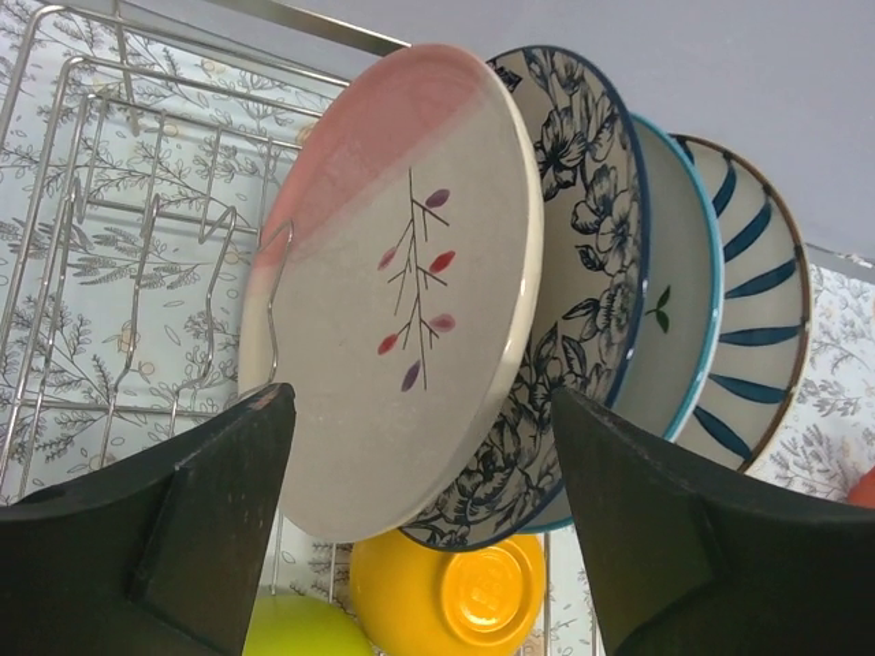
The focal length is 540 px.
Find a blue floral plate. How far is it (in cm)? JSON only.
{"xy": [588, 151], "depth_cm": 18.0}
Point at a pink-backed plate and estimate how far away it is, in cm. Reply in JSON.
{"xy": [408, 279], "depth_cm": 20.7}
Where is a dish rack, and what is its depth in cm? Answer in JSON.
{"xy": [171, 133], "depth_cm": 33.0}
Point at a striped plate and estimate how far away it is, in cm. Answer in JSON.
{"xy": [760, 356], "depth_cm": 21.3}
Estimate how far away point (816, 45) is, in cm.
33.5
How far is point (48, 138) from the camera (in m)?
0.303
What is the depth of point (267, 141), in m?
0.350
